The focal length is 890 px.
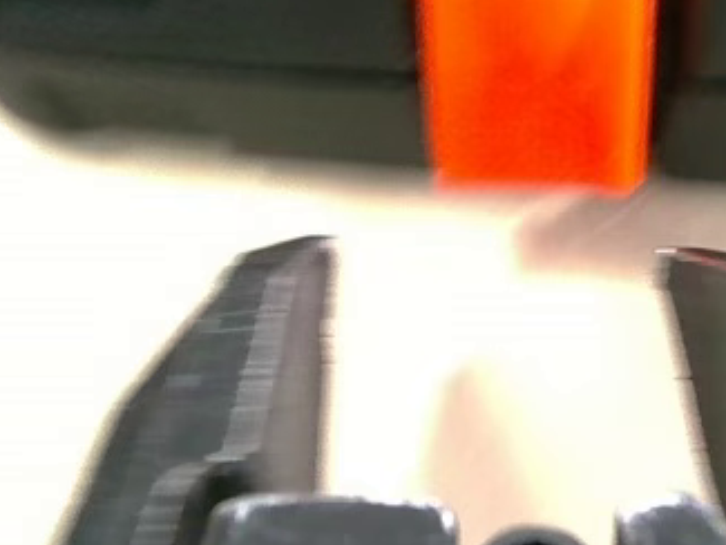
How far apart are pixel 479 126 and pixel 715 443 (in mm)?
48

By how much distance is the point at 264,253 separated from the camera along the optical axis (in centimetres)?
10.4

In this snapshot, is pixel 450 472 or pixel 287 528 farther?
pixel 450 472

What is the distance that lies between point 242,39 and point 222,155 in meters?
0.052

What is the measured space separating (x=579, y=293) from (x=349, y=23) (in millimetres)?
58

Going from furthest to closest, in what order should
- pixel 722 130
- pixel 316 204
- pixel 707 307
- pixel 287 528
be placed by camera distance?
1. pixel 316 204
2. pixel 722 130
3. pixel 707 307
4. pixel 287 528

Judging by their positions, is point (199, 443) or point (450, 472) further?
point (450, 472)

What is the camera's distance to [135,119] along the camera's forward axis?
16.1 cm

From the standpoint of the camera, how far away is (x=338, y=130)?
0.468ft

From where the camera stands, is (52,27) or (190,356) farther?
(52,27)

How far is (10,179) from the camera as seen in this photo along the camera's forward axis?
187 mm

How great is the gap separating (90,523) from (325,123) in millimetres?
88

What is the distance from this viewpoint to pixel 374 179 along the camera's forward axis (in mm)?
166

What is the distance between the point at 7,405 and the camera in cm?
15.7

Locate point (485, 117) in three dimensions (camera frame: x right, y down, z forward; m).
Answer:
(0.016, -0.020, 0.110)

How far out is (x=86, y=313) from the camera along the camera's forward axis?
0.538 feet

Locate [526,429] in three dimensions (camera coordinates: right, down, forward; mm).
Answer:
(25, 24, 134)

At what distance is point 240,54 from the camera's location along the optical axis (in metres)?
0.133

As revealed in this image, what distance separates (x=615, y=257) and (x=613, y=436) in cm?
3.2

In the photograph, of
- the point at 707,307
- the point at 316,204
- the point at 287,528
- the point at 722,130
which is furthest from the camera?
the point at 316,204

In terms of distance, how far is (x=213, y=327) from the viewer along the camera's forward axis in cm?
8.0

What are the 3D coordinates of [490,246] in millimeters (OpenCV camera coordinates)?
(23, -5, 152)

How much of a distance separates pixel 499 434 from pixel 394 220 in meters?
0.045
